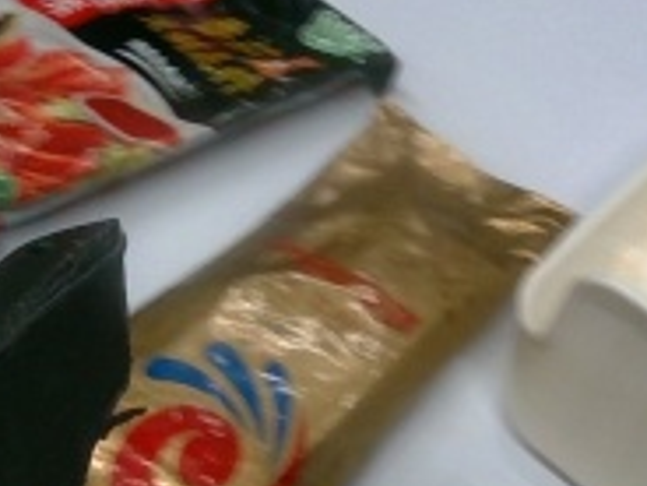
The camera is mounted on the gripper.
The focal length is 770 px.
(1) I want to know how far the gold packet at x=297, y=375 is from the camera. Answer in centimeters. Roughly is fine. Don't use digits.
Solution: twenty-two centimetres
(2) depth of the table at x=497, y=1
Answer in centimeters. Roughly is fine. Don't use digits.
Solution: forty-three centimetres
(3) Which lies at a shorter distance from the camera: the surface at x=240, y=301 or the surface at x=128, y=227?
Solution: the surface at x=240, y=301
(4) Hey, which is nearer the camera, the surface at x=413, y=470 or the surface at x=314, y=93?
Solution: the surface at x=413, y=470
